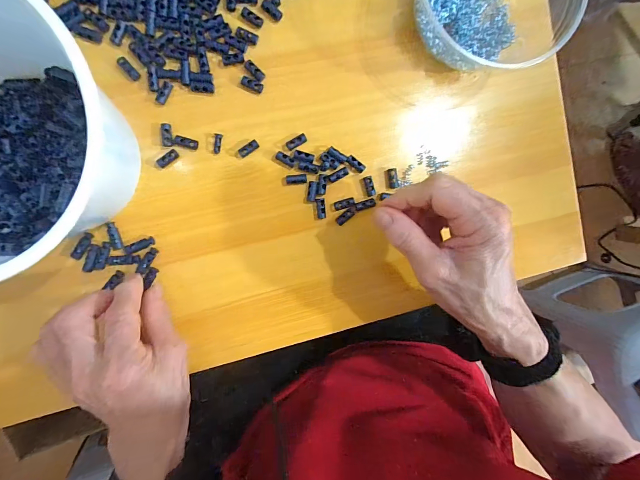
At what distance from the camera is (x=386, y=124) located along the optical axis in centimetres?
30.2

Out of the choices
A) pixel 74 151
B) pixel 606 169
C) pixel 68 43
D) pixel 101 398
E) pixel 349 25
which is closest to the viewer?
pixel 68 43

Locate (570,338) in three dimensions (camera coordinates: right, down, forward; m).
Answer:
(0.573, 0.224, 0.745)

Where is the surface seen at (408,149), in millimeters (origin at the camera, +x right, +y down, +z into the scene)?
(83, -85, 305)

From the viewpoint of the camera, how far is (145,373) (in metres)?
0.219

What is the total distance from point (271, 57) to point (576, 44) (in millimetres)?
1185

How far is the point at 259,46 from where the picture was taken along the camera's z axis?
0.907 feet

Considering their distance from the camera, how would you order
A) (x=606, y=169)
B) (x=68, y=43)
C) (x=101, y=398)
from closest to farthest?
(x=68, y=43) → (x=101, y=398) → (x=606, y=169)

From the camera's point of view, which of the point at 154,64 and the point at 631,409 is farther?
the point at 631,409

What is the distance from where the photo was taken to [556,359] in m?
0.247

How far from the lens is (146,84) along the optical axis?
268 millimetres

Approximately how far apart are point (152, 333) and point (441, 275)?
21.5 cm

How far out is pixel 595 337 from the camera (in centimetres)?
71.2

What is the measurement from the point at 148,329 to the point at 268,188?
149 mm

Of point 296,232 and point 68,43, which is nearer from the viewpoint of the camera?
point 68,43

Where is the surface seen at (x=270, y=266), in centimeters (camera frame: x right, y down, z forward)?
(-4.6, 2.5, 30.0)

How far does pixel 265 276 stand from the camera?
30.1 centimetres

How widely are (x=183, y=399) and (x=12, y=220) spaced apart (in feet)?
0.551

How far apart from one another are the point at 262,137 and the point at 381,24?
147 millimetres

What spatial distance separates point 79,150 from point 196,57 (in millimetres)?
120

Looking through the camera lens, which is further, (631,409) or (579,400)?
(631,409)

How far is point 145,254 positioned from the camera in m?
0.278

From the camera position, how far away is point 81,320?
0.219m
